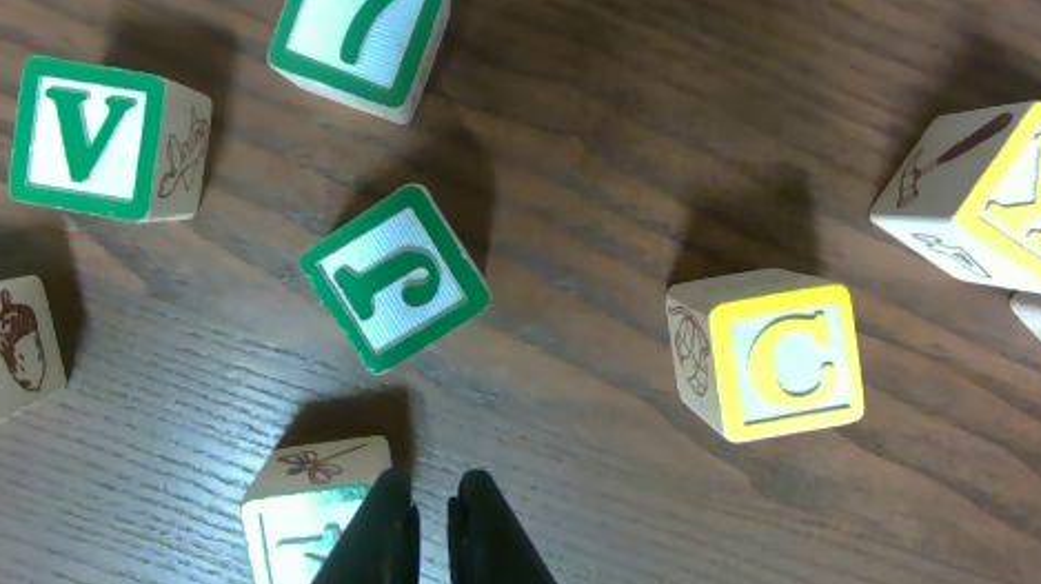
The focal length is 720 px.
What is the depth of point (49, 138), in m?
0.147
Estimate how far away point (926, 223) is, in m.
0.154
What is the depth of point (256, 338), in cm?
18.1
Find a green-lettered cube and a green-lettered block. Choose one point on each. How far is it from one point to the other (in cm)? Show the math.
Green-lettered cube: pixel (358, 36), depth ≈ 14.5 cm
Green-lettered block: pixel (396, 278), depth ≈ 14.8 cm
Offset across the image ≈ 4.9 cm
Depth offset = 14.8 − 14.5 = 0.3 cm
Total distance = √(offset across the image² + depth offset²) = √(4.9² + 0.3²) = 4.9 cm
